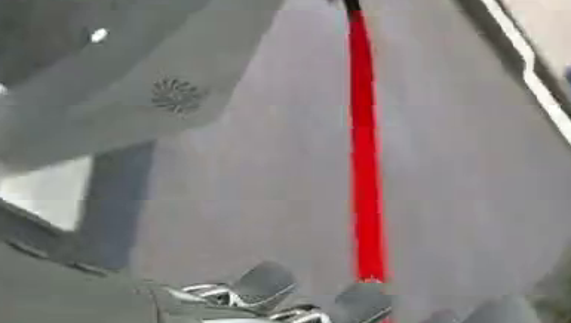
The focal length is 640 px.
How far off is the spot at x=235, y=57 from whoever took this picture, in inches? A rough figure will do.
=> 44 inches
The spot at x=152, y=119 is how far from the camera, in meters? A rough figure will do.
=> 1.22 meters
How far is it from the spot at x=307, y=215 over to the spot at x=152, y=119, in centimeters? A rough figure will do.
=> 136 centimeters
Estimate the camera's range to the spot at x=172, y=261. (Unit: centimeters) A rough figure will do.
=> 183 centimeters
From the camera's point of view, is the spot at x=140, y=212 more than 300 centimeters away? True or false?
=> False
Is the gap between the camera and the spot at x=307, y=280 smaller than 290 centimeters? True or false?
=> True
